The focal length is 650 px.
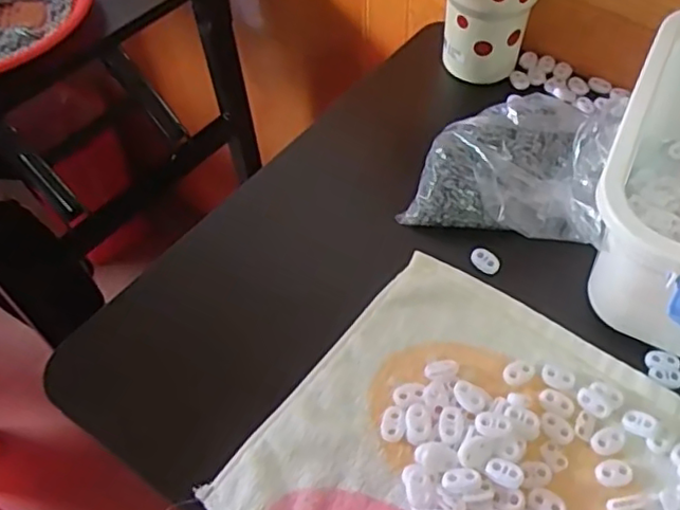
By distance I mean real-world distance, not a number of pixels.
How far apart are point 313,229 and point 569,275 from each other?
0.246 m

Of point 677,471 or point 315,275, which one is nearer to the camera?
point 677,471

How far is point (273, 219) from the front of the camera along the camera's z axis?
0.571 metres

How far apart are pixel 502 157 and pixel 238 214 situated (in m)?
0.219

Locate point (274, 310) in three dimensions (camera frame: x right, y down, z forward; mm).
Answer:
(-57, 50, 606)

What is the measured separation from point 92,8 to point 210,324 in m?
0.372

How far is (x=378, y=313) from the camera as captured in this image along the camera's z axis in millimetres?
450

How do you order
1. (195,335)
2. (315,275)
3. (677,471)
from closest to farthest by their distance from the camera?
(677,471)
(195,335)
(315,275)

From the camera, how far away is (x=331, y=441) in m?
0.395

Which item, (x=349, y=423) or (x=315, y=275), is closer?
(x=349, y=423)

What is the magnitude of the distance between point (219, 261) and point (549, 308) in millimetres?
267

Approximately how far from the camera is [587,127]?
0.449 meters

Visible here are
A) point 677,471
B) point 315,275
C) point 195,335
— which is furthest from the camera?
point 315,275

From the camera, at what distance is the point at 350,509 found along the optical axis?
37.8 cm

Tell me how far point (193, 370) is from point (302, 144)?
214 mm

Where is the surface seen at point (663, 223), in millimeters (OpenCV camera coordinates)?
(242, -23, 458)

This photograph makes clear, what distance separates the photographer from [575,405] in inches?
15.76

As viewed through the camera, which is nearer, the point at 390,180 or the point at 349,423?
the point at 349,423

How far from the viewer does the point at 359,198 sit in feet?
2.065

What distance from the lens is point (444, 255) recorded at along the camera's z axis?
0.484 meters

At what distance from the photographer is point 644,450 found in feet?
1.260

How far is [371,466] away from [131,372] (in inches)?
8.68

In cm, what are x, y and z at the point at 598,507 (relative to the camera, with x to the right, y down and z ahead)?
(15.1, 14.7, 36.6)
